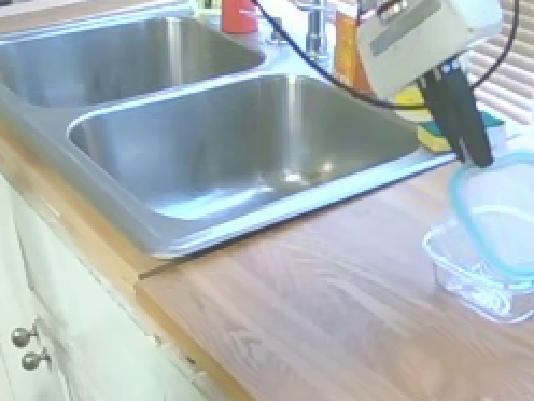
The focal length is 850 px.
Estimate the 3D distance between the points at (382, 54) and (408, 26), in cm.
5.9
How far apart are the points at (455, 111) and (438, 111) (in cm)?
2.8
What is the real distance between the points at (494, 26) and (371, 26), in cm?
16.1
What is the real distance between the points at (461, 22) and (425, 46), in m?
0.065
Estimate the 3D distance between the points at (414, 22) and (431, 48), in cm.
3.2
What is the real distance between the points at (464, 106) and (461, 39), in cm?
7.8
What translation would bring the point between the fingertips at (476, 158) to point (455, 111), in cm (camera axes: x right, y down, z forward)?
-2.2, -4.2, -2.0
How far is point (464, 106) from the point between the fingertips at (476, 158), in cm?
5.2
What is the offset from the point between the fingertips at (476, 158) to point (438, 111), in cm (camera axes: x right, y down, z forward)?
-3.6, -4.5, 0.3
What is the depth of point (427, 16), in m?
0.749
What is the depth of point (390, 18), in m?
0.799
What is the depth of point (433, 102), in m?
0.805
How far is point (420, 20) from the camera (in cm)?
76.0
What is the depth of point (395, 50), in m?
0.813
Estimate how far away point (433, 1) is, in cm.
73.7
